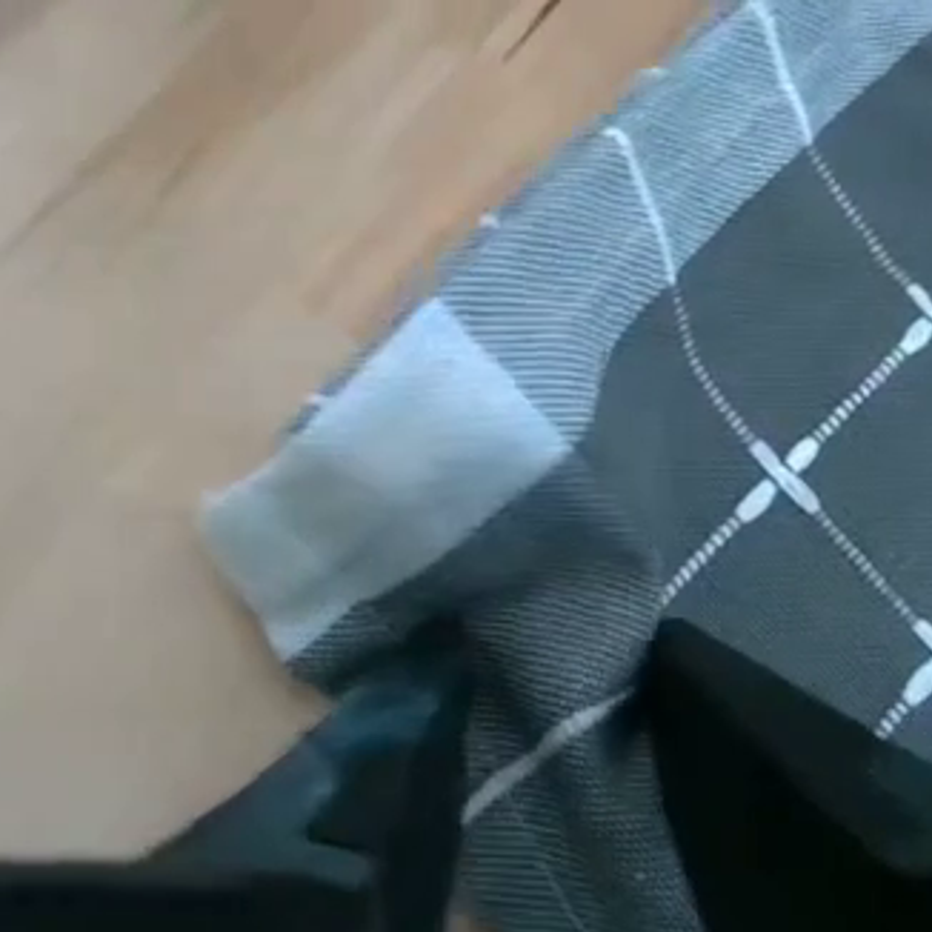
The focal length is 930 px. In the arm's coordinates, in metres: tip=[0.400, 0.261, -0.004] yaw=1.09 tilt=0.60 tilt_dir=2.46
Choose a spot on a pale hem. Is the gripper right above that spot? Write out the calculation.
Pale hem: at (384, 470)
Where the gripper would land: (554, 673)
Offset right in the picture: about -0.021 m
Offset up in the picture: about 0.022 m
Picture right, in the arm's axes = (cos(yaw), sin(yaw)) = (cos(1.09), sin(1.09)) = (0.462, 0.887)
Picture up, in the arm's axes = (-sin(yaw), cos(yaw)) = (-0.887, 0.462)
Move = offset right * picture right + offset up * picture up = -0.021 * (0.462, 0.887) + 0.022 * (-0.887, 0.462) = (-0.029, -0.008) m
Target = tip + move = (0.400, 0.261) + (-0.029, -0.008) = (0.371, 0.253) m
Length of the move = sqrt((-0.029)^2 + (-0.008)^2) = 0.030 m
Lined up (within 0.02 m)? 0.030 >= 0.02, so no
